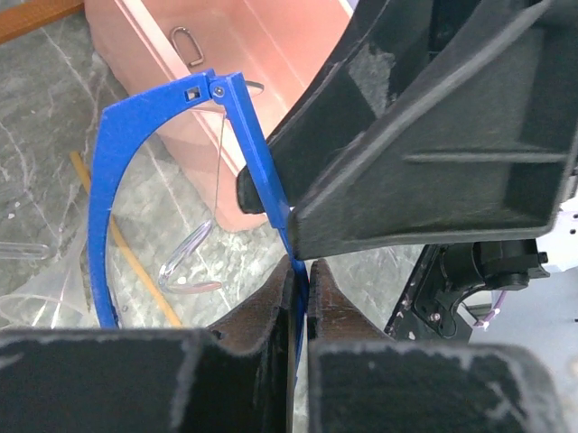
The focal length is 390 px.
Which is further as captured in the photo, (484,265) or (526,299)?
(526,299)

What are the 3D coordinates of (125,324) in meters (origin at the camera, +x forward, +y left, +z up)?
(0.347, 0.140, -0.093)

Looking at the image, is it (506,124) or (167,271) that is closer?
(506,124)

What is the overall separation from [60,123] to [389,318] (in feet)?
1.35

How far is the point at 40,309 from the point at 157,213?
12.3cm

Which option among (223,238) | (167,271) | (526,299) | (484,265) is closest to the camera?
(167,271)

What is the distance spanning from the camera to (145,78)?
334 millimetres

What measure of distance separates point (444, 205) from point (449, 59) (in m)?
0.04

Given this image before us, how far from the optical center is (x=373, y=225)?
93mm

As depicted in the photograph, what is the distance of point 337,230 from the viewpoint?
0.09 m

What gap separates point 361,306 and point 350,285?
0.03 meters

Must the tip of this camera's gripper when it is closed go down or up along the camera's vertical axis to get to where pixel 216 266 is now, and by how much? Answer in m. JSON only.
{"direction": "down", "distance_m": 0.032}

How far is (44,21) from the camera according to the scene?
1.229 ft

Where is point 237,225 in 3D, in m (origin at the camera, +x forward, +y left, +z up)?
(0.374, 0.047, -0.009)

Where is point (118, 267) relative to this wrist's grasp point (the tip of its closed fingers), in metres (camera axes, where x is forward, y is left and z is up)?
(0.209, 0.157, -0.027)

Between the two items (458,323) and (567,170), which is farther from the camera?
(458,323)

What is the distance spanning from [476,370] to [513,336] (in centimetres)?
66.4

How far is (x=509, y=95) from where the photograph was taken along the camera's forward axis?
0.09 m

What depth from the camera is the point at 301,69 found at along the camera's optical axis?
463 mm

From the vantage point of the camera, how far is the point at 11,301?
1.043ft

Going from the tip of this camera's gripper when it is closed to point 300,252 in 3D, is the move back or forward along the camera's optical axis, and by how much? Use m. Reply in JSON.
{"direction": "back", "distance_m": 0.059}

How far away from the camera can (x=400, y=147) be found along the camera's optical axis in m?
0.09

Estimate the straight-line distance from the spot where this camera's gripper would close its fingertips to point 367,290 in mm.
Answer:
346

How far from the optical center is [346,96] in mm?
123

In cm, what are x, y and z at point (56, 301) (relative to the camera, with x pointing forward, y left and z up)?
(33.0, 18.7, -6.9)

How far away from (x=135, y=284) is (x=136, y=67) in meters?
0.19

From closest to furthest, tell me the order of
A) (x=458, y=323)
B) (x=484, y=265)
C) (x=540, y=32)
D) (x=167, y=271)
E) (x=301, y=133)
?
(x=540, y=32)
(x=301, y=133)
(x=167, y=271)
(x=484, y=265)
(x=458, y=323)
